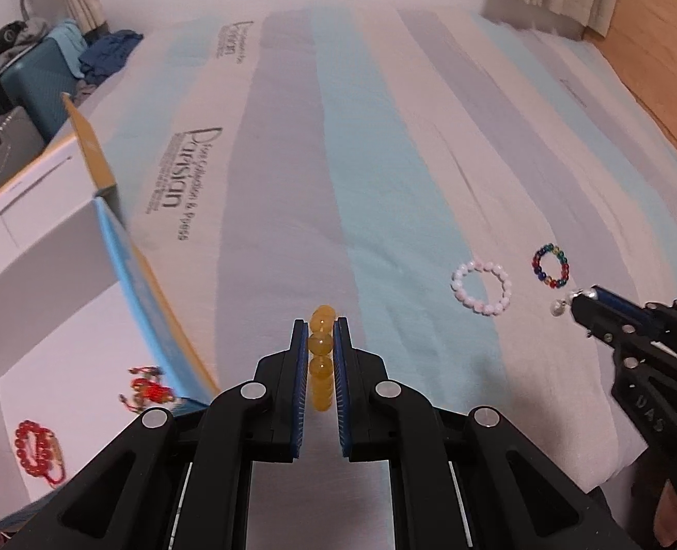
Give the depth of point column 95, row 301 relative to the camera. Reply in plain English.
In this image, the depth of point column 95, row 301 is roughly 30.9cm.
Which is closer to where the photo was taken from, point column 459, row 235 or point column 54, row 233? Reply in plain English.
Of point column 459, row 235 and point column 54, row 233, the lower depth value goes to point column 54, row 233.
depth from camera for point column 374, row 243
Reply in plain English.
Point column 374, row 243 is at a depth of 36.3cm.
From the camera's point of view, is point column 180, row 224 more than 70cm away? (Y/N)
N
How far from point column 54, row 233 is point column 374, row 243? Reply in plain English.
Measured point to point, point column 374, row 243 and point column 54, row 233 are 35.6cm apart.
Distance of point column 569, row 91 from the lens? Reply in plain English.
From the lens, point column 569, row 91 is about 65.3cm away.
